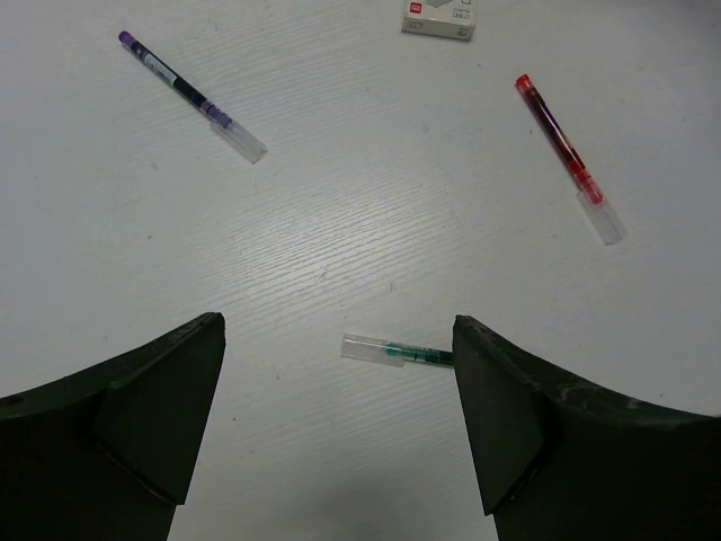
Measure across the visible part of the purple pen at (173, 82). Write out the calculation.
Real size ≈ 14.2 cm
Opposite edges: (118, 37), (261, 156)
Size in the image = √((261 - 118)² + (156 - 37)²) = 186 px
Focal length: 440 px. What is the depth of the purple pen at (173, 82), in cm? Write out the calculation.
Depth = focal length × real size / size in the image = 440 × 14.2 / 186 = 33.6 cm
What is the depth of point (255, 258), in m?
0.308
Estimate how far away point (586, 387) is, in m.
0.085
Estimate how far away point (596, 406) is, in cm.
7.2
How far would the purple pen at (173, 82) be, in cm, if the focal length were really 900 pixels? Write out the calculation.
Depth = focal length × real size / size in the image = 900 × 14.2 / 186 = 68.7 cm
